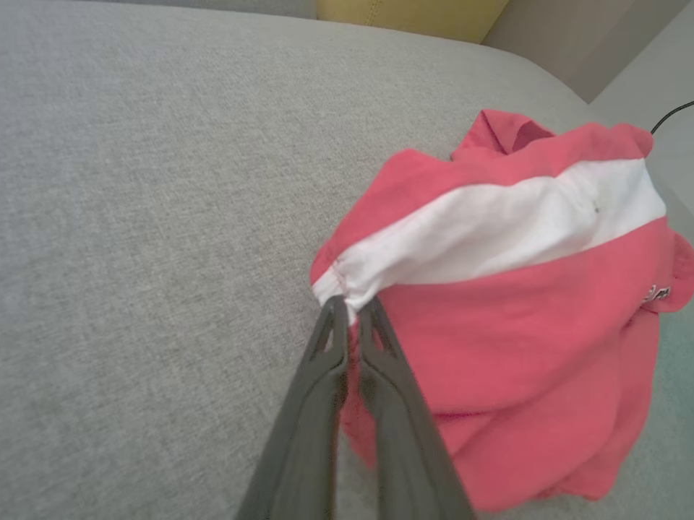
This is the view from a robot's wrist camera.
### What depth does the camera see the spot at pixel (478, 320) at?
112 mm

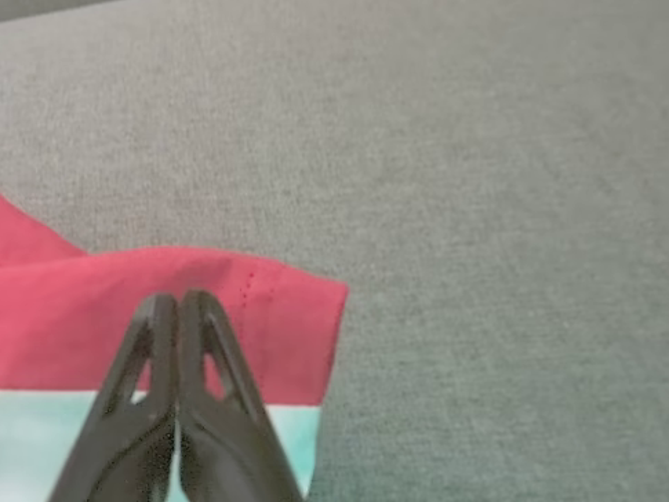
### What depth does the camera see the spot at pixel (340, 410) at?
179 mm

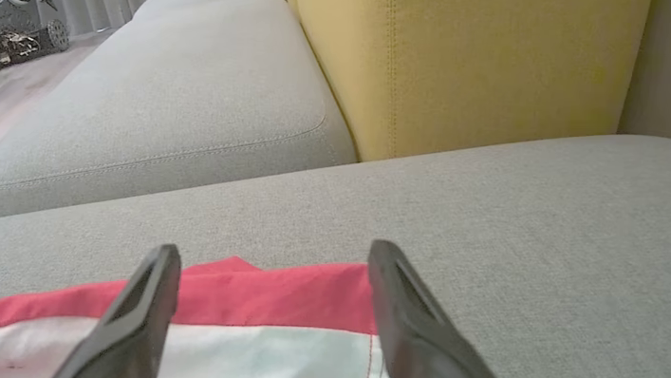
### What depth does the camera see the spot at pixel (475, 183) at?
397 mm

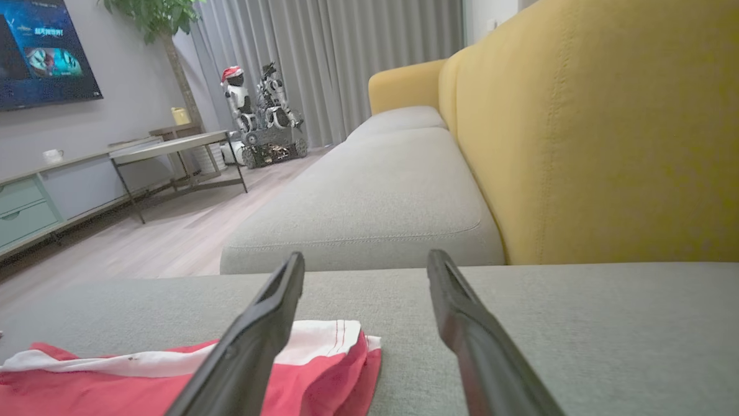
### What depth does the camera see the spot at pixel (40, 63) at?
2007 mm

